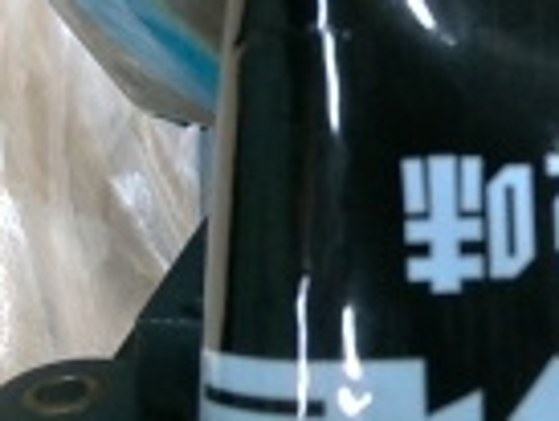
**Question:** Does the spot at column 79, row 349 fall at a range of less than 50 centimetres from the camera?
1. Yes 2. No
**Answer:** 1

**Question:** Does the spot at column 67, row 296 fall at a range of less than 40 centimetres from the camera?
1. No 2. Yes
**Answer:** 2

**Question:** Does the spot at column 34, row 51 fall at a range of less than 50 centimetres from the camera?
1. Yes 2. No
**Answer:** 1

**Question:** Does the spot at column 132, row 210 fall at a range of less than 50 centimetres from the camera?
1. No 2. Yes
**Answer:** 2

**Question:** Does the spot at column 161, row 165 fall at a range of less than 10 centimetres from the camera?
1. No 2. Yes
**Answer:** 1

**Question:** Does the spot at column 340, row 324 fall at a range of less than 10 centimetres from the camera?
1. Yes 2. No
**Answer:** 1

